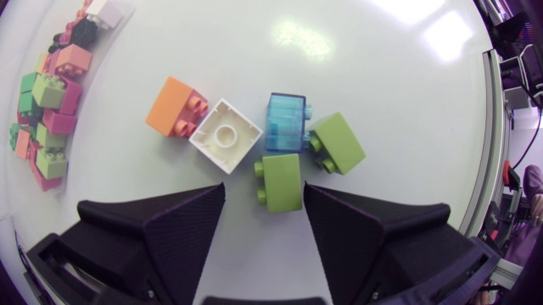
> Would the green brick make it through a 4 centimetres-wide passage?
yep
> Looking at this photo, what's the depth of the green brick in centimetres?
Approximately 9.9 centimetres.
